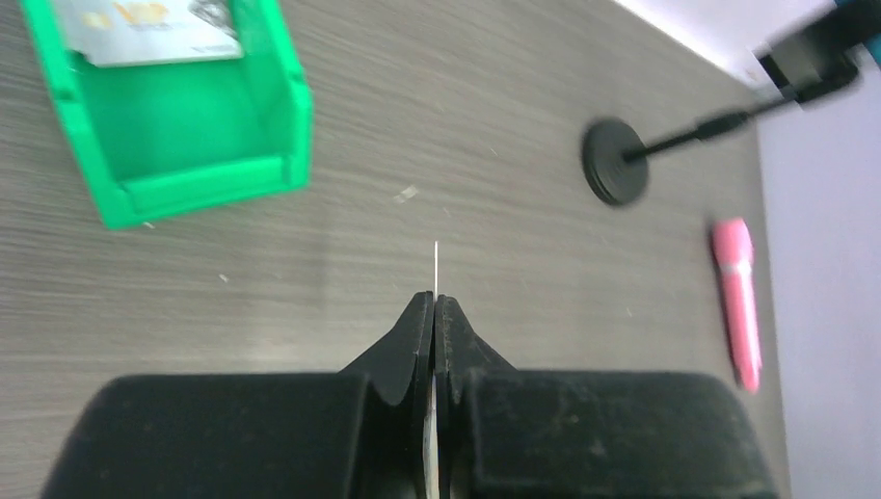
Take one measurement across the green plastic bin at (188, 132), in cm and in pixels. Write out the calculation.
Actual size ≈ 12.2 cm
Edges: (59, 116), (299, 64)
Size in pixels = √((299 - 59)² + (116 - 64)²) = 246 px
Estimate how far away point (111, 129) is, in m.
0.279
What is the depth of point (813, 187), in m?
0.724
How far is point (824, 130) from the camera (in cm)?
72.6
